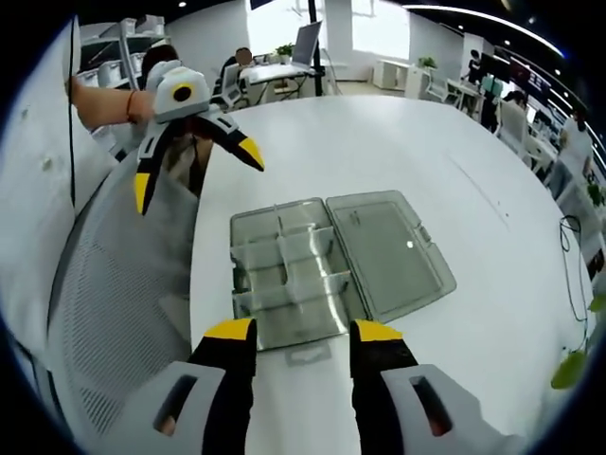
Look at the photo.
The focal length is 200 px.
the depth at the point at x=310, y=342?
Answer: 14.9 centimeters
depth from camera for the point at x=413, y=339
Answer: 17.5 centimeters
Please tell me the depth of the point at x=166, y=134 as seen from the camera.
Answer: 19.5 centimeters
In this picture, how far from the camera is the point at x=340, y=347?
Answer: 18.2 centimeters
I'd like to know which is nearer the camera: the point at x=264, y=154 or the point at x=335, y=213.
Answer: the point at x=335, y=213
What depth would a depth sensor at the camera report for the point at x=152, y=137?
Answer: 17.9 centimeters
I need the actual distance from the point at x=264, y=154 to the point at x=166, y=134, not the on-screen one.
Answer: 23.6 centimeters
